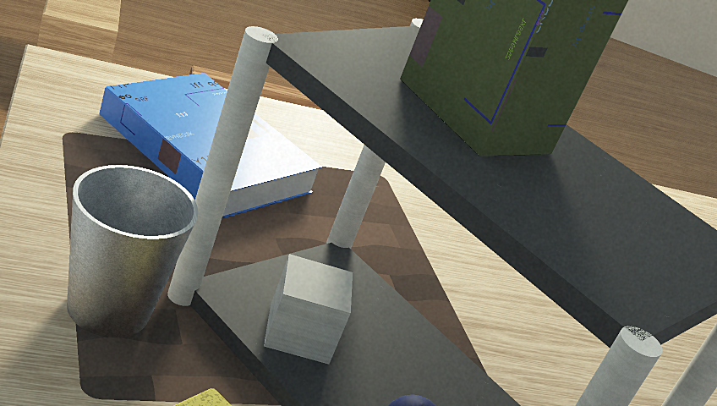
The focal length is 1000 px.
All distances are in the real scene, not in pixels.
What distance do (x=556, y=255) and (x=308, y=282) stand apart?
231mm

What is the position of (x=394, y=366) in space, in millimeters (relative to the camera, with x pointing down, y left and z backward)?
(122, -27, -742)

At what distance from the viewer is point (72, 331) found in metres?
0.683

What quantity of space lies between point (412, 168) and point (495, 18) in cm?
10.1

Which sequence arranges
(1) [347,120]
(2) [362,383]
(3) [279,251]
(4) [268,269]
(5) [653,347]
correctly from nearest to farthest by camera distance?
1. (5) [653,347]
2. (1) [347,120]
3. (2) [362,383]
4. (4) [268,269]
5. (3) [279,251]

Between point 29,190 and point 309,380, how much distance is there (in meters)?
0.284

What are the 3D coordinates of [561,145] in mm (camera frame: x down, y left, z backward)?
(-38, -133, -653)

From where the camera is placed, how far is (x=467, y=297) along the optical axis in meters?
0.879

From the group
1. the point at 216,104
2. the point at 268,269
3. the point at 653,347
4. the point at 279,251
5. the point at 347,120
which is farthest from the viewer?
the point at 216,104

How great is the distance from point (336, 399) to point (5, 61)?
2017mm

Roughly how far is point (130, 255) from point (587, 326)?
0.297 metres

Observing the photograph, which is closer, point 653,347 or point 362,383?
point 653,347

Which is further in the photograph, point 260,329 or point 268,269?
point 268,269

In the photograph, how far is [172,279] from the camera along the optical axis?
0.739 meters

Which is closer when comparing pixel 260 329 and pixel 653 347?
pixel 653 347

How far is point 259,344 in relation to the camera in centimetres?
71.3

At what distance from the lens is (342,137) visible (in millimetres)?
1053

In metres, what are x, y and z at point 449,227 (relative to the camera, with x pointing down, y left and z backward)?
(0.024, -0.088, -0.969)

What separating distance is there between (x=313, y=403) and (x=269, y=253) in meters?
0.187

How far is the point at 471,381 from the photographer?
2.484ft

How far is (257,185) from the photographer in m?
0.868

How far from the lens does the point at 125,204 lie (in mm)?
706

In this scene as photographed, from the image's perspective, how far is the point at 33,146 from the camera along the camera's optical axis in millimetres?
851
